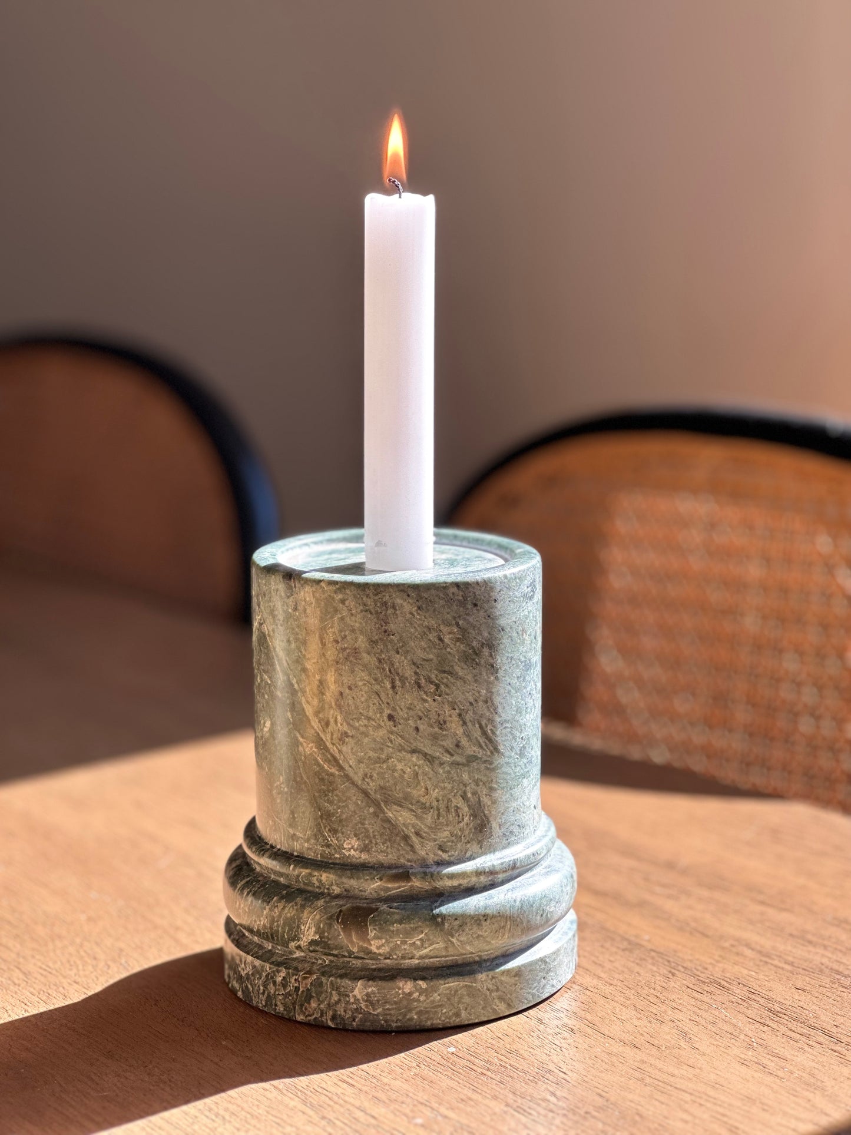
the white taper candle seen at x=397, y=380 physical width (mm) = 20
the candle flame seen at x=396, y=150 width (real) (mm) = 7
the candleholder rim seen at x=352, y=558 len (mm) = 92
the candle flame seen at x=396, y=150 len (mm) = 21
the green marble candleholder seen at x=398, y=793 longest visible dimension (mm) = 153
